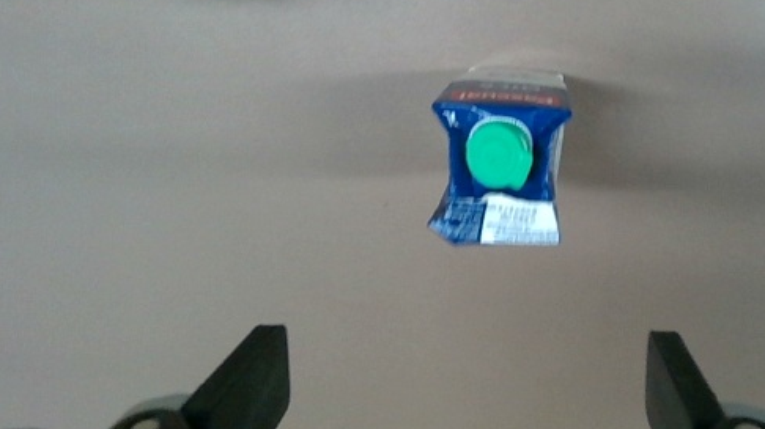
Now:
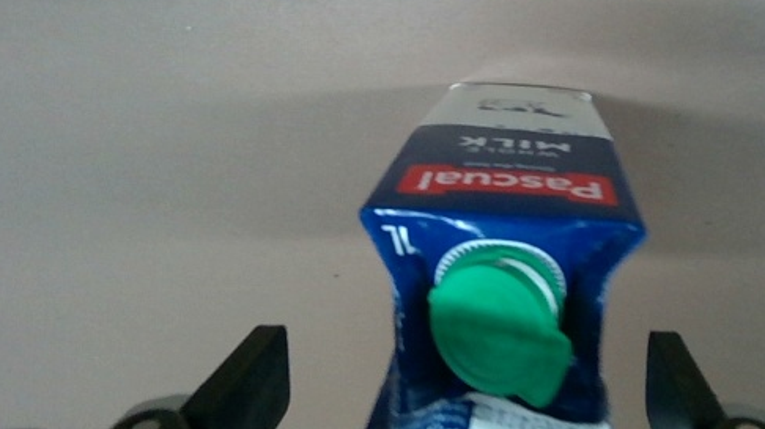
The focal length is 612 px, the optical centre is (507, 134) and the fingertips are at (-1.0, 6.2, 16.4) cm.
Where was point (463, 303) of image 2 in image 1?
[482, 144]
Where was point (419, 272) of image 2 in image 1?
[460, 136]
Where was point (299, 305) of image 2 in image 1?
[360, 227]
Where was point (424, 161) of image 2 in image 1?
[460, 91]
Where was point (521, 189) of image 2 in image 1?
[511, 100]
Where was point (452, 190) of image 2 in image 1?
[476, 100]
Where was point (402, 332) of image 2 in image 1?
[453, 164]
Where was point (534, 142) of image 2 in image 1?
[520, 86]
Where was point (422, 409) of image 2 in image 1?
[463, 200]
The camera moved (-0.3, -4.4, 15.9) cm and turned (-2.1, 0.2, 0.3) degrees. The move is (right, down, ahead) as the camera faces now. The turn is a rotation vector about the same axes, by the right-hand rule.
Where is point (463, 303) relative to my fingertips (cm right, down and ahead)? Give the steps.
Same point in image 1: (482, 144)
Lens distortion: small
Without the rotation = (482, 144) rotated by (2.1, -0.2, -0.3) degrees = (480, 122)
Disparity in y = 122 − 303 = -181 px
Pixels from centre = 122 − 134 = -12 px
Depth = (focal length × move down − pixels from centre × move ahead) / disparity = (612 × (-4.4) − (-12) × 15.9) / (-181) = (-2692.8 − (-190.8)) / (-181) = -2502 / (-181) = 13.8 cm
Right of the camera = (x − centre x) × depth / focal length = (463 − 507) × 13.8 / 612 = -1.0 cm
Down from the camera = (y − centre y) × depth / focal length = (303 − 134) × 13.8 / 612 = 3.8 cm
From the fingertips = (right, down, depth) − fingertips = (-1.0, 3.8, 13.8) − (-1.0, 6.2, 16.4) = (0.0, -2.4, -2.6) cm
If I closed now, would that point be between the fingertips? no
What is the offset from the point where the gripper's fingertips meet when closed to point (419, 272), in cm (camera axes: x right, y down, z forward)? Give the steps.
Same point in image 1: (460, 136)
Lens distortion: small
Without the rotation = (460, 136) rotated by (2.1, -0.2, -0.3) degrees = (458, 114)
Disparity in y = 114 − 272 = -158 px
Pixels from centre = 114 − 134 = -20 px
Depth = (focal length × move down − pixels from centre × move ahead) / disparity = (612 × (-4.4) − (-20) × 15.9) / (-158) = (-2692.8 − (-318)) / (-158) = -2374.8 / (-158) = 15.0 cm
Right of the camera = (x − centre x) × depth / focal length = (419 − 507) × 15.0 / 612 = -2.2 cm
Down from the camera = (y − centre y) × depth / focal length = (272 − 134) × 15.0 / 612 = 3.4 cm
From the fingertips = (right, down, depth) − fingertips = (-2.2, 3.4, 15.0) − (-1.0, 6.2, 16.4) = (-1.2, -2.8, -1.4) cm
If I closed now, would that point be between the fingertips? no
